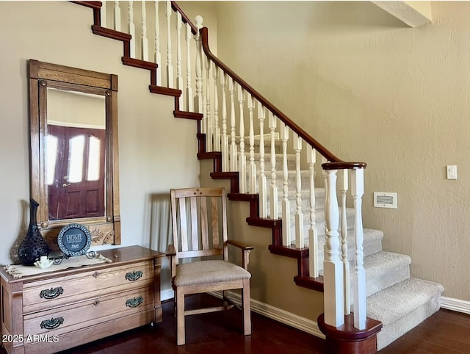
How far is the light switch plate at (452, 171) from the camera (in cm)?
261.4
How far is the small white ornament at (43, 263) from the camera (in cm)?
209.5
